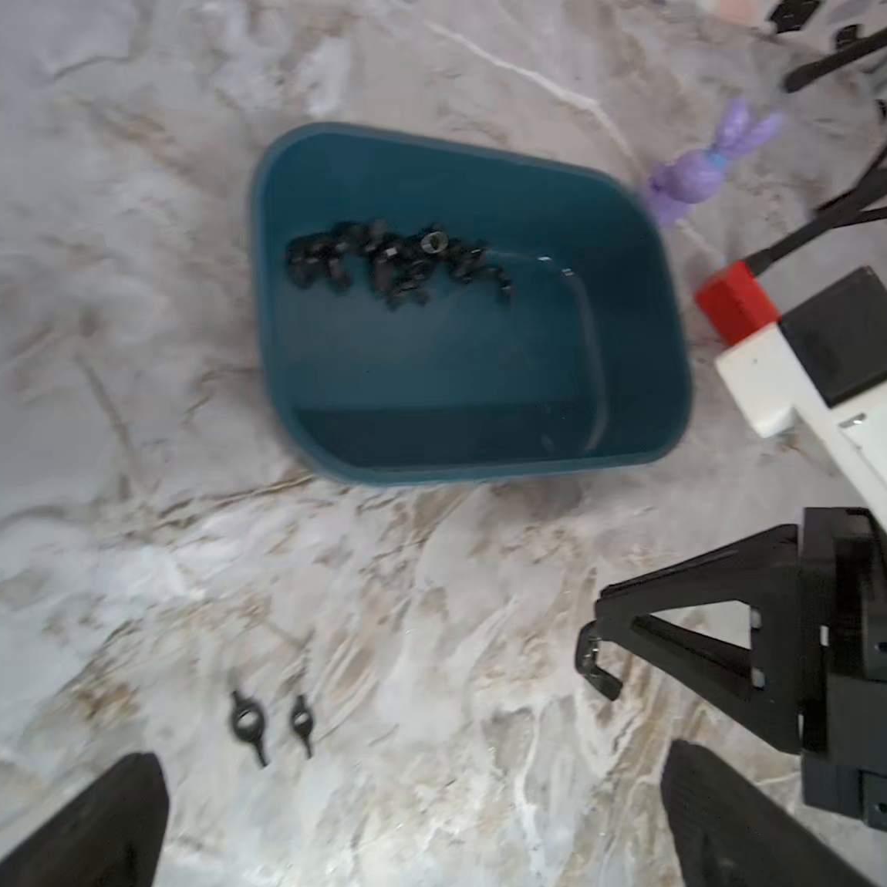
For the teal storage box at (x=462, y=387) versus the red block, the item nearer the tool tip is the teal storage box.
